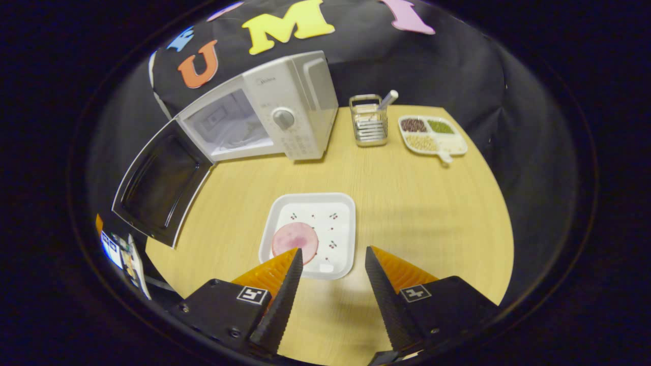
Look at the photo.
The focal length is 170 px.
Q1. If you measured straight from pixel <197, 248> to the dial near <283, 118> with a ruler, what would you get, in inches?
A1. 15.4 inches.

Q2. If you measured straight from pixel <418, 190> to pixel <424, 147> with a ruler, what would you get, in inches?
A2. 4.8 inches.

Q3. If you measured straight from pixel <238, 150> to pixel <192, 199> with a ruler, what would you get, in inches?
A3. 9.4 inches.

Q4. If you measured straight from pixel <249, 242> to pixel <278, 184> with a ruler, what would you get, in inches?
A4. 6.0 inches.

